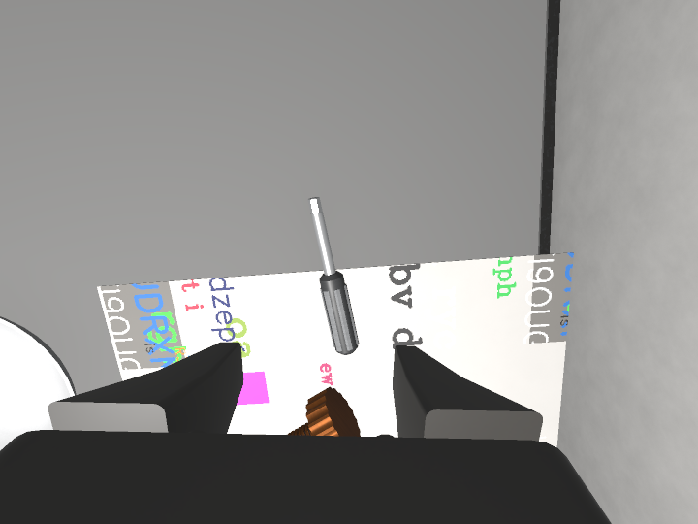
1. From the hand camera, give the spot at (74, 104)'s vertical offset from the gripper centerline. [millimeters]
93mm up relative to the gripper axis.
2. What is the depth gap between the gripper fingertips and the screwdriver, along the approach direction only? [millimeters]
128mm or so.
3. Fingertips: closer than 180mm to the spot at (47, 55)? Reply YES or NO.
NO
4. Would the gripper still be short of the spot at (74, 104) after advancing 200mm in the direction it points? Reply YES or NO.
NO
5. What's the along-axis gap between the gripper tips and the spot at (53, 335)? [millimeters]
Roughly 145mm ahead of the tips.
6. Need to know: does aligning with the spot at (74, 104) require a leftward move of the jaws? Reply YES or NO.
YES
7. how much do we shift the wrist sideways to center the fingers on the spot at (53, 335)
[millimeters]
213mm left to line up with the spot at (53, 335).
